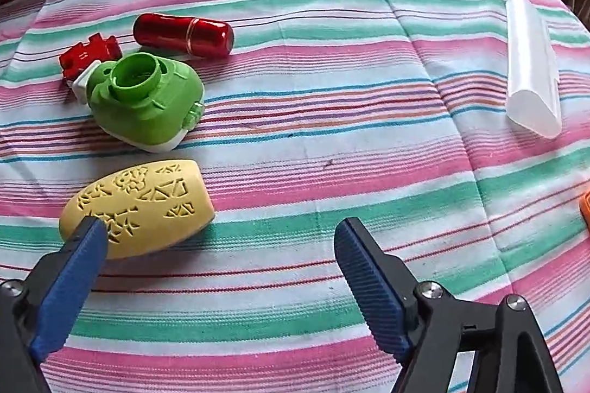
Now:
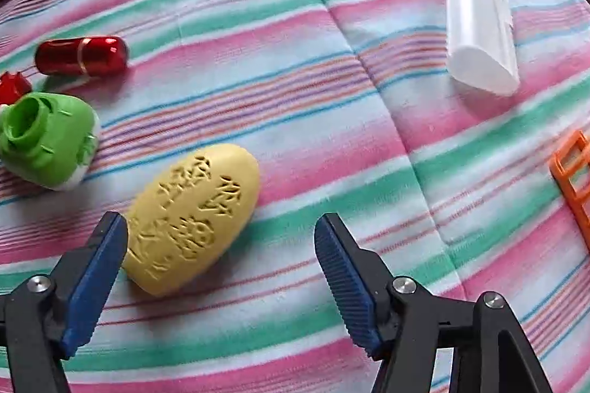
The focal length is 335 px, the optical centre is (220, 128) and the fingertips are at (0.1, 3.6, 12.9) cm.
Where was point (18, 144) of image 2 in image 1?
[122, 95]
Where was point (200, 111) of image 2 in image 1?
[300, 104]
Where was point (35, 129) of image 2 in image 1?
[148, 83]
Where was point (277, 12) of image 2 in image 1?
[367, 35]
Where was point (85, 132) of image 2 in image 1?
[195, 99]
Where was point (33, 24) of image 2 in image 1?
out of view
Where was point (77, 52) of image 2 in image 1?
[187, 28]
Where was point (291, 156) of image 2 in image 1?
[380, 156]
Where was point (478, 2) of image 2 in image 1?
[534, 58]
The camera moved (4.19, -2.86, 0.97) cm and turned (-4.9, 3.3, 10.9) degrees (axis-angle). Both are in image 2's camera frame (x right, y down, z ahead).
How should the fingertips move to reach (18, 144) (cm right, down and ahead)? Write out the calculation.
In image 1: (122, 95)
Lens distortion: too large to triangulate
Depth ≈ 14.8 cm
Right of the camera ≈ -10.3 cm
Down from the camera ≈ 0.8 cm
From the fingertips = (right, down, depth) − fingertips = (-10.3, 0.8, 14.8) − (0.1, 3.6, 12.9) = (-10.4, -2.8, 1.9) cm
Would closing now pinch that exact spot? no
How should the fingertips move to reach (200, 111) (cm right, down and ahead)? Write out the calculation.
In image 1: (300, 104)
Lens distortion: small
Without the rotation = (300, 104) rotated by (4.9, -3.3, -10.9) degrees = (272, 63)
Parallax in x = 272 − 200 = 72 px
Pixels from centre = 272 − 220 = 52 px
Depth = (focal length × move right − pixels from centre × move ahead) ÷ parallax = (335 × 4.19 − 52 × 0.97) ÷ 72 = (1403.65 − 50.44) ÷ 72 = 1353.21 ÷ 72 = 18.8 cm
Right of the camera = (x − centre x) × depth ÷ focal length = (200 − 220) × 18.8 ÷ 335 = -1.1 cm
Down from the camera = (y − centre y) × depth ÷ focal length = (111 − 128) × 18.8 ÷ 335 = -1.0 cm
From the fingertips = (right, down, depth) − fingertips = (-1.1, -1.0, 18.8) − (0.1, 3.6, 12.9) = (-1.2, -4.6, 5.9) cm
Would closing now pinch that exact spot? no
